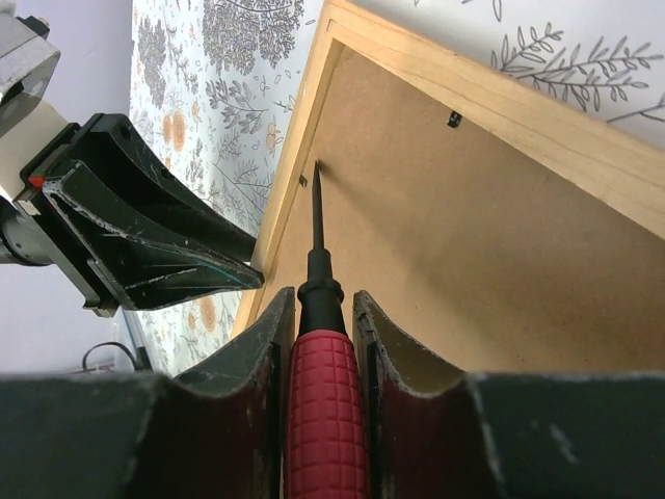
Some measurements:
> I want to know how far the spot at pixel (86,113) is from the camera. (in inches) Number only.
23.2
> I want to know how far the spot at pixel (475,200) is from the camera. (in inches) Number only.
5.5
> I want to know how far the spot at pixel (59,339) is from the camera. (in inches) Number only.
31.3
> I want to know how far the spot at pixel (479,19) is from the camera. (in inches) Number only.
5.4
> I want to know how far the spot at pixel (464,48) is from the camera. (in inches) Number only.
5.7
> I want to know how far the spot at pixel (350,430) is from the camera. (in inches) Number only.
3.8
